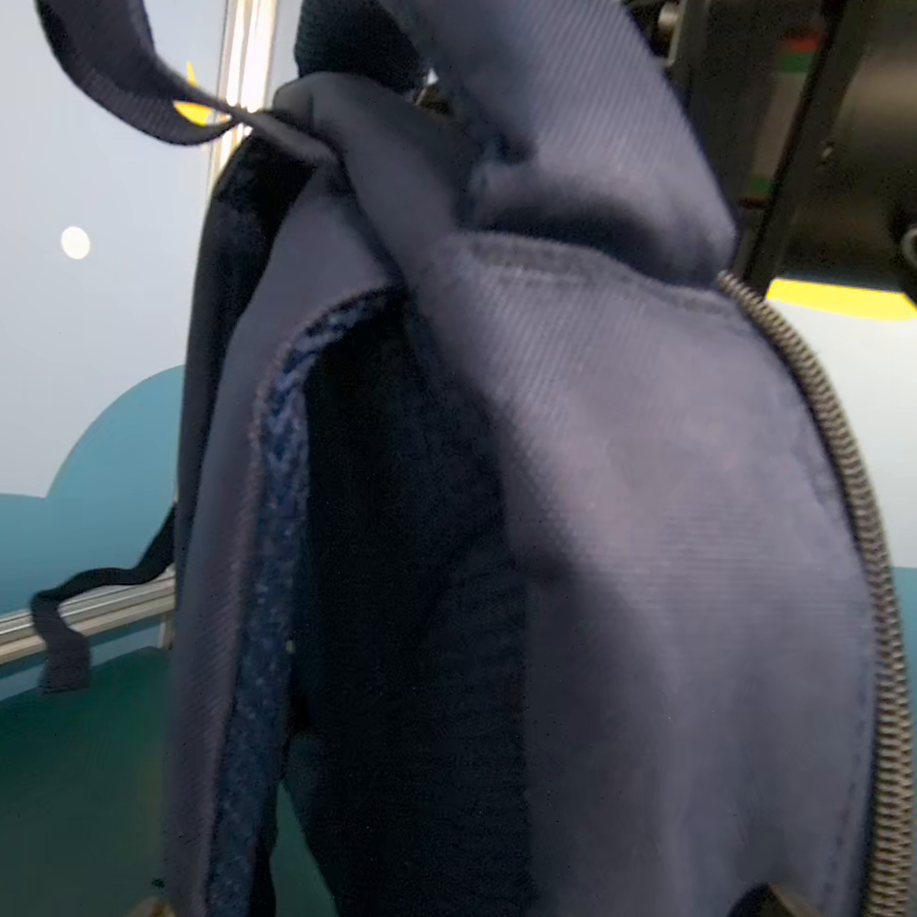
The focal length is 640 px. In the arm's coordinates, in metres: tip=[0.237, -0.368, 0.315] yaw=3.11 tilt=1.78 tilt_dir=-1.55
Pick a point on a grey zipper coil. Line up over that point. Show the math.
Grey zipper coil: pixel (887, 911)
Going straight down, the gripper lands at: (471, 874)
Gap right in the image: about 0.052 m
Gap up in the image: about -0.010 m
Image right, in the arm's axes = (cos(yaw), sin(yaw)) = (cos(3.11), sin(3.11)) = (-1.000, 0.032)
Image up, in the arm's axes = (-sin(yaw), cos(yaw)) = (-0.032, -1.000)
Move = gap right * image right + gap up * image up = 0.052 * (-1.000, 0.032) + (-0.010) * (-0.032, -1.000) = (-0.052, 0.012) m
Goal = tip + move = (0.237, -0.368) + (-0.052, 0.012) = (0.185, -0.356) m
Length of the move = sqrt((-0.052)^2 + 0.012^2) = 0.053 m
Lined up to begin with (within 0.02 m)? 0.053 >= 0.02, so no
